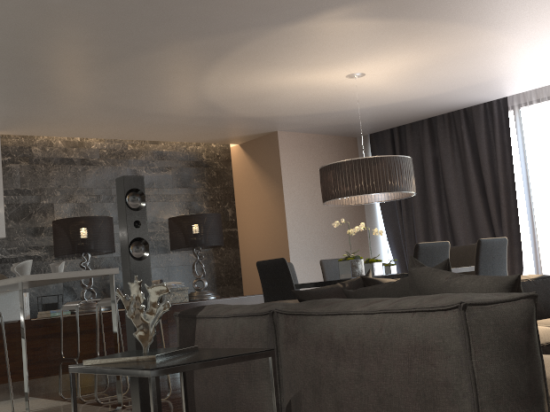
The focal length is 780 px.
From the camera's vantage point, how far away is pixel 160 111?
740cm

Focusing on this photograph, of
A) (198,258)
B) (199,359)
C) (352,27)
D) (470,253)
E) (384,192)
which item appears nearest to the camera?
(199,359)

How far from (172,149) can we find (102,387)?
3007mm

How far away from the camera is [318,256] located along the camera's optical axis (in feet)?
29.5

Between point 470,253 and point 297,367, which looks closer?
point 297,367

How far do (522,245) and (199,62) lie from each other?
449cm

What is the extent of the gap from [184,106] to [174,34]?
209cm

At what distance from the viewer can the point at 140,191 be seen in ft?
10.6

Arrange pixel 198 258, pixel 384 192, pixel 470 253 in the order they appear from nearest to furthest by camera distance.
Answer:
1. pixel 384 192
2. pixel 470 253
3. pixel 198 258

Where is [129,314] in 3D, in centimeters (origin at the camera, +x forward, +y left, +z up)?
(278, 51, -38)

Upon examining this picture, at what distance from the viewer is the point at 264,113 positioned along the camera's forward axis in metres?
7.92

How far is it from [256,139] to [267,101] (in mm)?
1791

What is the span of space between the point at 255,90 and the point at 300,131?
212 centimetres

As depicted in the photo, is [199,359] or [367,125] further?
[367,125]

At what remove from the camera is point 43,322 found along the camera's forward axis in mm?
7243

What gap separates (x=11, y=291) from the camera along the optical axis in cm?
711

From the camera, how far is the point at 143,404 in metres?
3.12

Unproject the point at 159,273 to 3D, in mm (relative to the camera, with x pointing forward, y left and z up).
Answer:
(8796, 1289, -750)

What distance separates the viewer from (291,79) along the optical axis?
6.67 meters

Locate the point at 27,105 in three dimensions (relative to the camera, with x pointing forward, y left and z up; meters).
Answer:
(6.77, 2.11, 0.86)

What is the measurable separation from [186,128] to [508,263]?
378 centimetres

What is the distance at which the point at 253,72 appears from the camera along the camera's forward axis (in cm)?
634

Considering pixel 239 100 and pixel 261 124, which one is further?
pixel 261 124
